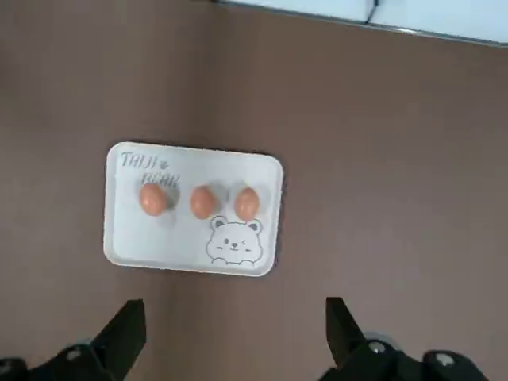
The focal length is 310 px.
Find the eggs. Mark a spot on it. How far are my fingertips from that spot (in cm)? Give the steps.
Where the fingertips would meet: at (238, 299), depth ≈ 15.6 cm
Eggs: at (203, 202), depth ≈ 52.4 cm
Forward = object depth - fingertip depth = 52.4 - 15.6 = 36.8 cm
Right of the fingertips ≈ -7.9 cm
Down from the fingertips ≈ -3.7 cm
Straight-line distance = √(forward² + right² + down²) = √(36.8² + (-7.9)² + (-3.7)²) = 37.8 cm
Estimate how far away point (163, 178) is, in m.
0.551
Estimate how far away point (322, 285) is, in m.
0.578
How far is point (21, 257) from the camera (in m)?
0.562
